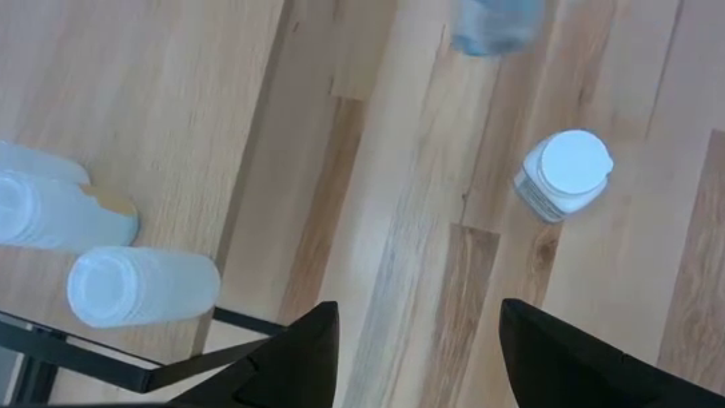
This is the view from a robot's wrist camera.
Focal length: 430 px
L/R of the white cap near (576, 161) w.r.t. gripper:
right
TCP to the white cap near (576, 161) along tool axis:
17 cm
